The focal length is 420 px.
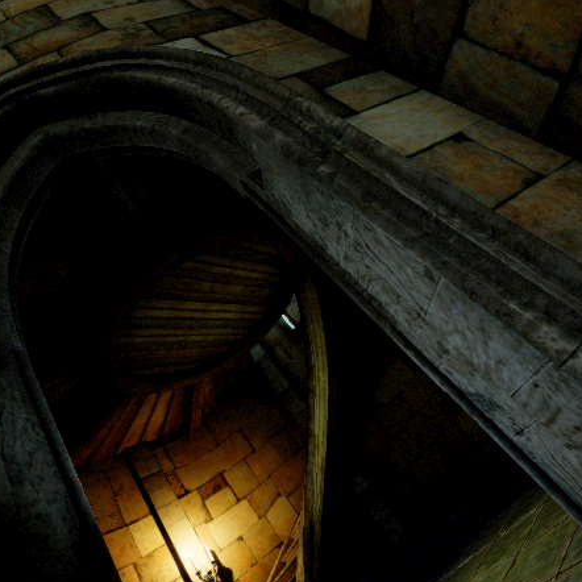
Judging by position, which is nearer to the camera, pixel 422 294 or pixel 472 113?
pixel 422 294

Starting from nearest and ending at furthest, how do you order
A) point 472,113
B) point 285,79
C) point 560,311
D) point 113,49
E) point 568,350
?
point 568,350
point 560,311
point 472,113
point 285,79
point 113,49

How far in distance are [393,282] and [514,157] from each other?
2.40ft

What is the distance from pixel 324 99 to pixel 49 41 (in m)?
1.97

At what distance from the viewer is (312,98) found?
2.01 meters

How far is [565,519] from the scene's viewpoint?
14.9 ft

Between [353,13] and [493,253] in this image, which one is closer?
[493,253]

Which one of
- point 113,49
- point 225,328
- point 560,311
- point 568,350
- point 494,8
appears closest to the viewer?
point 568,350

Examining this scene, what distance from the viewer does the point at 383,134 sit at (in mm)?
1773

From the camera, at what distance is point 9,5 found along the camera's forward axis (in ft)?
10.6

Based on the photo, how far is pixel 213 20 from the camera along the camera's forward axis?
2795mm

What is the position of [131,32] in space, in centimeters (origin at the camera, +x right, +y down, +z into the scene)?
(-101, -165, 269)

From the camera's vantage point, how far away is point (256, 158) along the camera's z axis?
207cm

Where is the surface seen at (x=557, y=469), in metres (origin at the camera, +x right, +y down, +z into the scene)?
(0.90, 0.59, 1.37)

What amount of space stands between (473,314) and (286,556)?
28.0 ft

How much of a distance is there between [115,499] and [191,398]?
231 centimetres

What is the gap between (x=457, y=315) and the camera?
53.9 inches

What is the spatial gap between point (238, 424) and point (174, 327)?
445 cm

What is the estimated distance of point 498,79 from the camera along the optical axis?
1.73m

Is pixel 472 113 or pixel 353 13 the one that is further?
pixel 353 13

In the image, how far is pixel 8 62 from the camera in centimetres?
267

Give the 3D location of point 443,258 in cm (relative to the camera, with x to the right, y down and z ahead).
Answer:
(47, -10, 125)

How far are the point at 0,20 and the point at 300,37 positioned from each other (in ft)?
7.35
